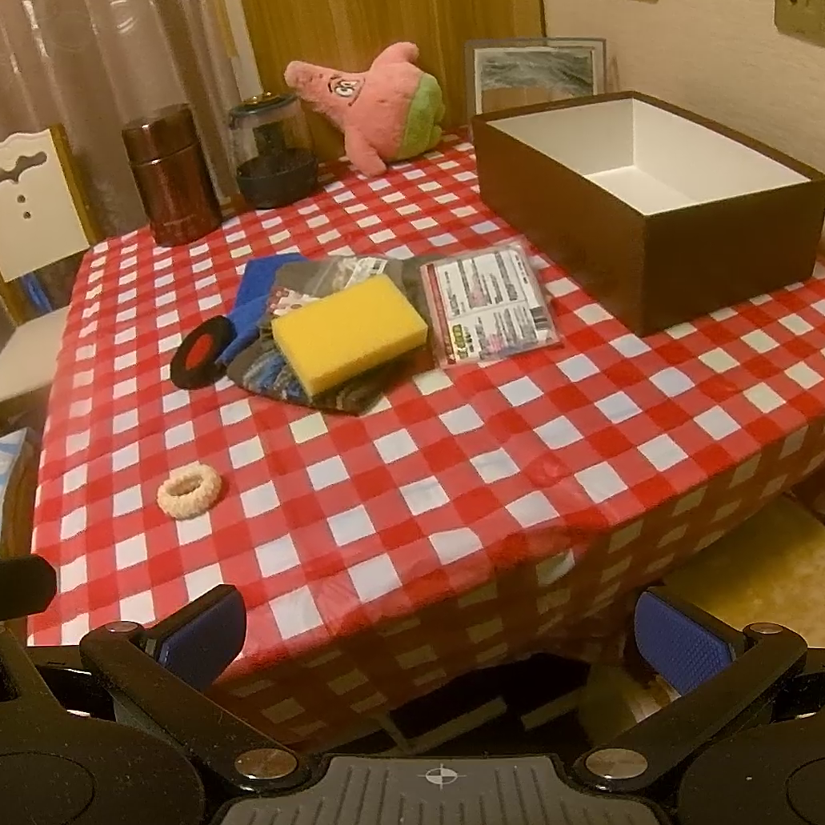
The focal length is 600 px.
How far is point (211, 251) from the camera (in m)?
0.734
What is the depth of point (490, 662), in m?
0.492
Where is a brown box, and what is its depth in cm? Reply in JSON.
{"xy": [674, 217], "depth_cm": 41.2}
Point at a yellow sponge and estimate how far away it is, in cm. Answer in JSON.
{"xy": [363, 326], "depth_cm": 46.9}
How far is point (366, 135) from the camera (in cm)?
78.5
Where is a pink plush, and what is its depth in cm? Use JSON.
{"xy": [386, 109], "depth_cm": 76.0}
